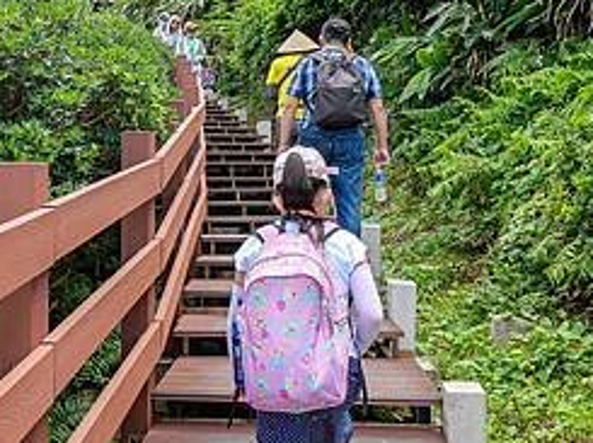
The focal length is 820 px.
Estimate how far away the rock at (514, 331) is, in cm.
448.8
